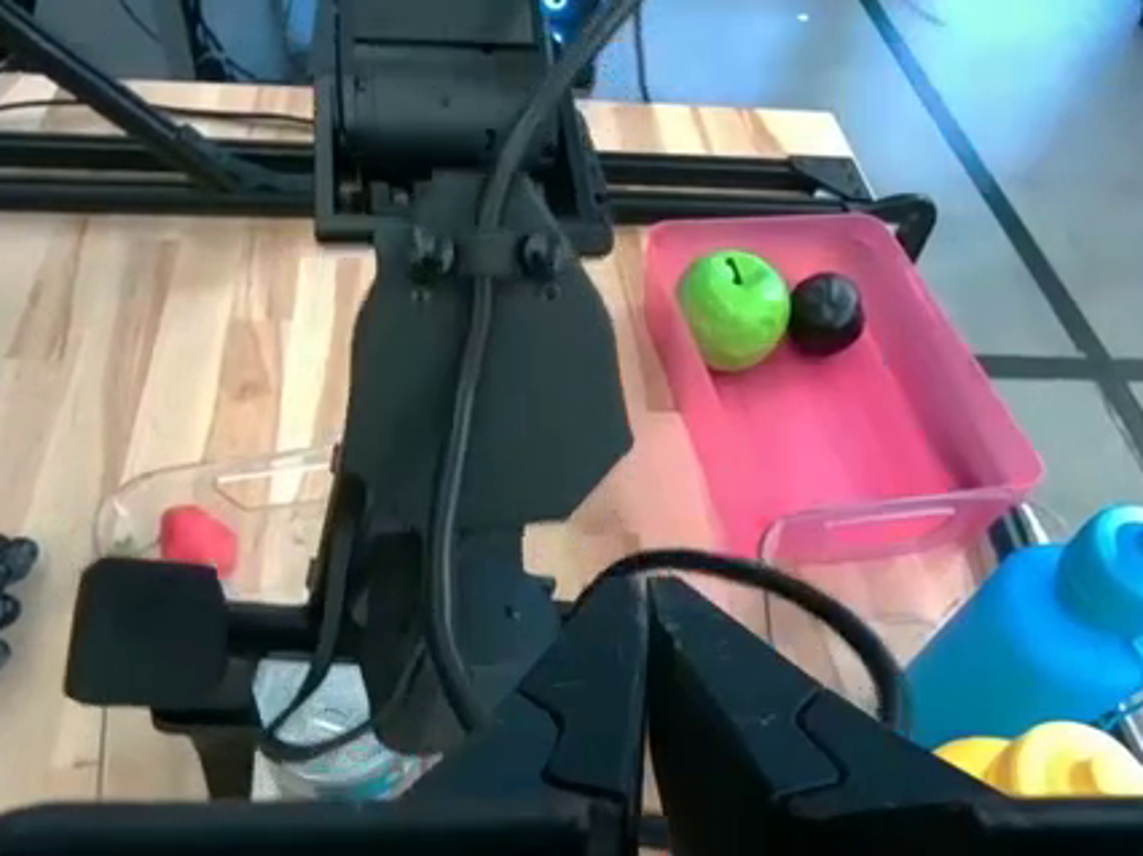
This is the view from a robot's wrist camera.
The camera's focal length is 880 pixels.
The physical width of the green apple comes out to seven centimetres.
The straight-line distance between the pink tray @ (865, 428) and the green apple @ (733, 296) is thirteen centimetres.
The depth at the green apple is fifty-seven centimetres.
